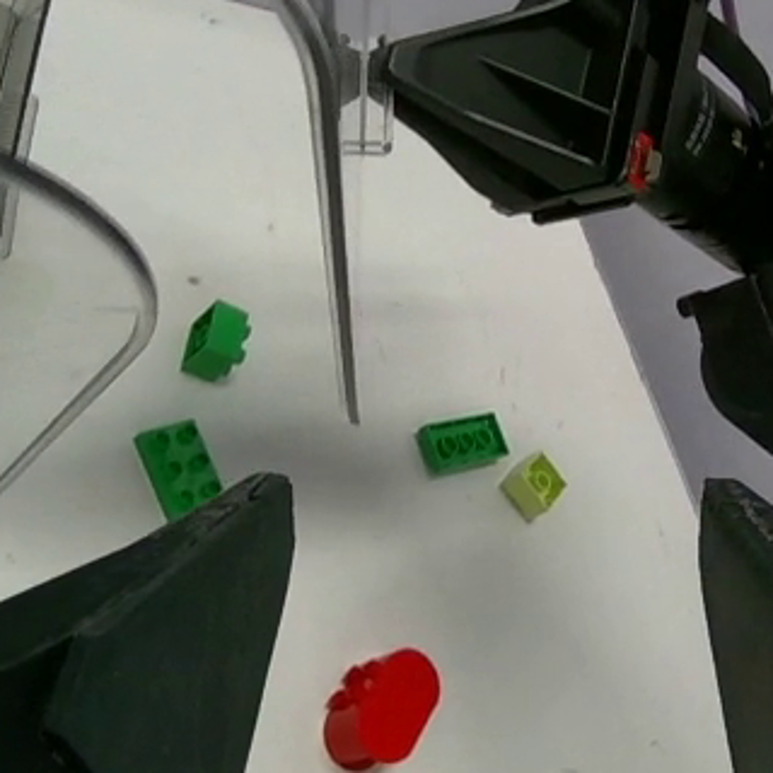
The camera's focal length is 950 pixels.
**Question:** For 'the gripper does not have the green brick at (175,455) on its ___ side' to be accurate in the camera view, which word goes in the blank, right or left?
**Answer:** right

**Question:** A tight bounding box around the green brick at (175,455) must grow to also include the small red lego at (385,701). Which side edge has to be pushed outward, the left or right one?
**Answer:** right

